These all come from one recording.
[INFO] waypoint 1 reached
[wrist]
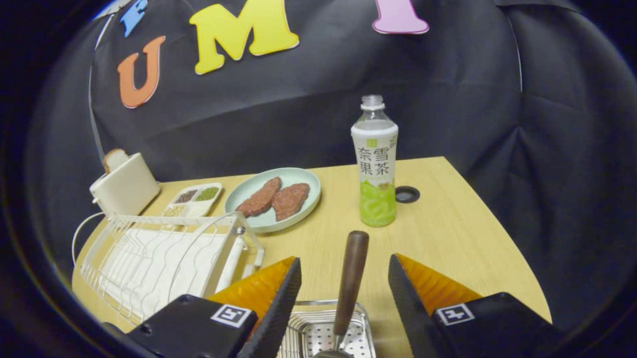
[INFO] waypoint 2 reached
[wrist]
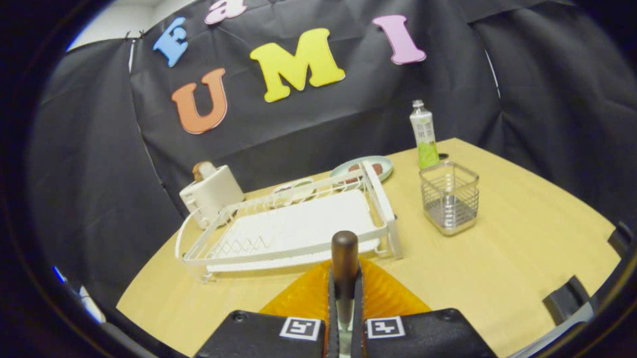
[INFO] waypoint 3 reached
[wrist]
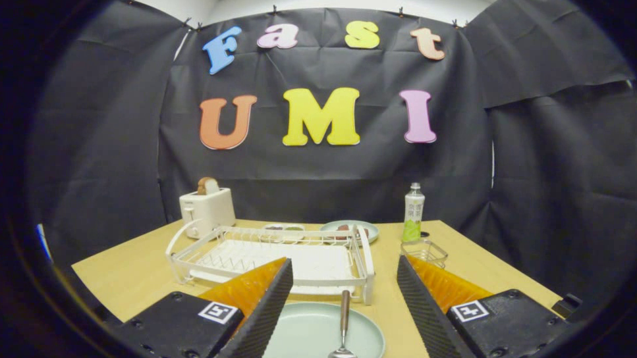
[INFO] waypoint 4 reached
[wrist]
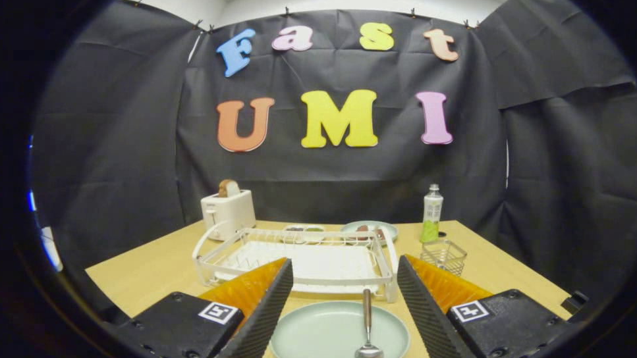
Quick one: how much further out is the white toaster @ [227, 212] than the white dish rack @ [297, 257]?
Roughly 9 centimetres.
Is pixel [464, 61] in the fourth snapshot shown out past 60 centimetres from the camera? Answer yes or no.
yes
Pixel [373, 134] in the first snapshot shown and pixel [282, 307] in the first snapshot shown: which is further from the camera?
Pixel [373, 134] in the first snapshot shown is the more distant one.
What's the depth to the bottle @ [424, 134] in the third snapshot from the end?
Its depth is about 47 centimetres.
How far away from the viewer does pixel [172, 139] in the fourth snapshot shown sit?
Pixel [172, 139] in the fourth snapshot shown sits about 89 centimetres away.
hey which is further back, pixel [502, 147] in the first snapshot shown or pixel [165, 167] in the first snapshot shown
Pixel [165, 167] in the first snapshot shown is the farther one.
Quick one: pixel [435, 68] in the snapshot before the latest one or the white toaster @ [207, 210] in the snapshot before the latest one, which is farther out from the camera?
Pixel [435, 68] in the snapshot before the latest one is deeper.
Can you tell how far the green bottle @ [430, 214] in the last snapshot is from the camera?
Somewhere near 56 centimetres.
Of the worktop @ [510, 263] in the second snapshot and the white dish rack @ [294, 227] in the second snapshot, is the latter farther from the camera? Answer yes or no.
yes
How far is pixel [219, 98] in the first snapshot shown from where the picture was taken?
56 centimetres, roughly.
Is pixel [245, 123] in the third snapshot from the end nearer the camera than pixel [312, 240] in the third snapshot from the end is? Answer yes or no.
no
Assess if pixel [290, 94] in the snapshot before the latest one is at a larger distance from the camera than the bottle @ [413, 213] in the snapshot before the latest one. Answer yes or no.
yes
